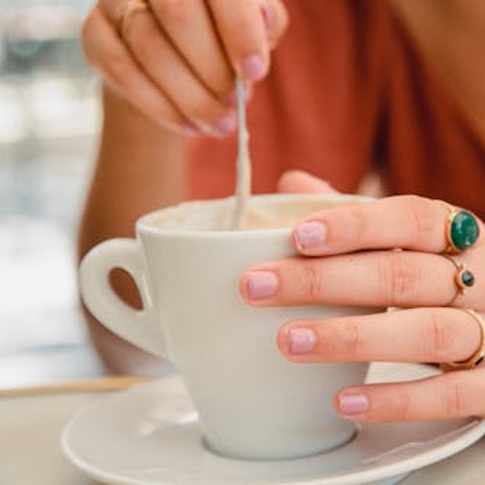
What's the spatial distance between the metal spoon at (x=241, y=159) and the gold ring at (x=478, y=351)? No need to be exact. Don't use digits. Twelve centimetres.
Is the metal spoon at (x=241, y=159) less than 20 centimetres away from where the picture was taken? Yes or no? No.
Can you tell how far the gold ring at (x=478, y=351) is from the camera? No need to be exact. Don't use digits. Fifty-five centimetres.
